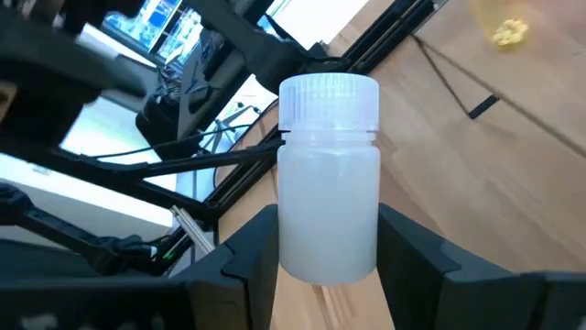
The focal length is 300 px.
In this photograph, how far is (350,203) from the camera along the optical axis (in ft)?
0.29

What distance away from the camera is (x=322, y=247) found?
8.9cm

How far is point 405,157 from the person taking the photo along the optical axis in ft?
1.30

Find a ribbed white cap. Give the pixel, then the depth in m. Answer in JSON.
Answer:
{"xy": [329, 103], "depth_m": 0.087}

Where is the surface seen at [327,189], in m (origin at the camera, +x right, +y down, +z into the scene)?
(0.008, 0.007, 0.087)

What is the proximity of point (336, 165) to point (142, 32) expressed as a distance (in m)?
3.76

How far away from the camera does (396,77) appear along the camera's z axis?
46.7 cm

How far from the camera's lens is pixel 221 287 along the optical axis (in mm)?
47

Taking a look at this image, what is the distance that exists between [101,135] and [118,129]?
207 mm

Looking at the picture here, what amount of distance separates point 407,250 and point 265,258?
36 mm

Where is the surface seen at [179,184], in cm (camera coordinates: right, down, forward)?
(-26.9, 4.5, 67.0)

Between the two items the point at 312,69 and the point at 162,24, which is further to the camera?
the point at 162,24

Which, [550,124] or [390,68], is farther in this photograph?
[390,68]

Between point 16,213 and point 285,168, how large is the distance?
2.952 feet

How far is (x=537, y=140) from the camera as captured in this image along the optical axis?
0.961 feet

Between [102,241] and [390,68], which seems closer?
[390,68]

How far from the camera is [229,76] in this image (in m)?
0.86

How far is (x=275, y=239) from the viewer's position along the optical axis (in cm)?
8.9
